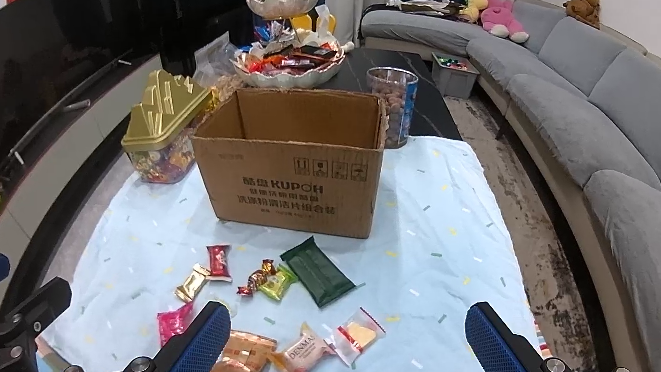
The light blue cloth at (x=436, y=270) is where the open cardboard box at (x=292, y=181) has to end up. Which way does it move, left or right?
Right.
Is the width of the dark green packet at (x=316, y=270) larger than 2 cm?
Yes.
Using the tiered snack tray at (x=290, y=65) as the anchor, which vertical direction in the image is the open cardboard box at (x=292, y=181)? Answer up or down.
Down.
The open cardboard box at (x=292, y=181) doesn't move. Which way, right or left, does the gold-lidded candy tub at (x=161, y=130) need to travel in the image to reach it?
Right.
